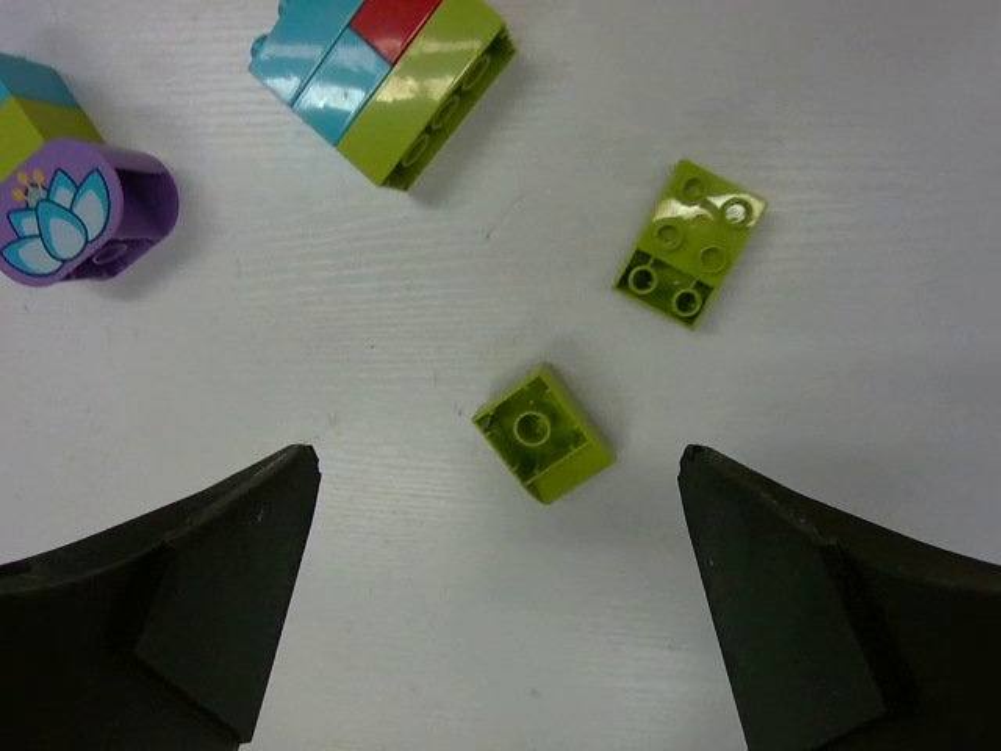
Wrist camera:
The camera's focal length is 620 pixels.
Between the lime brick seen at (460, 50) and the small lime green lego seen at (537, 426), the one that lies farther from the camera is the small lime green lego.
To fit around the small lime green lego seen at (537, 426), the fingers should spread 3.4 centimetres.
